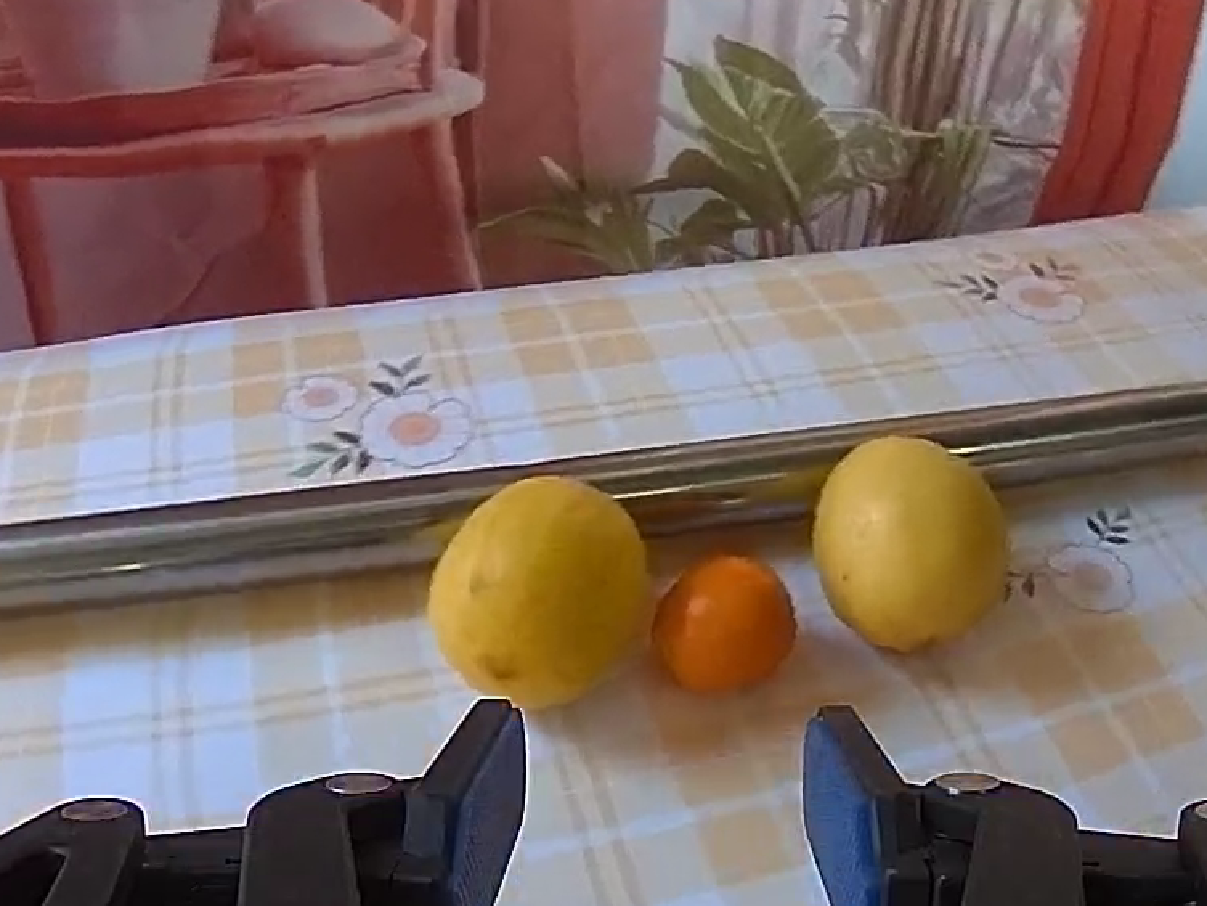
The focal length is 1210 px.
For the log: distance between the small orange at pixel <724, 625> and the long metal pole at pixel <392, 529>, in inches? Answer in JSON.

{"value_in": 3.9}

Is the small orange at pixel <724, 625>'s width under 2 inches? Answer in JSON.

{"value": true}

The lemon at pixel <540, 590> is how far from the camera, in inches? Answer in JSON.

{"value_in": 11.5}

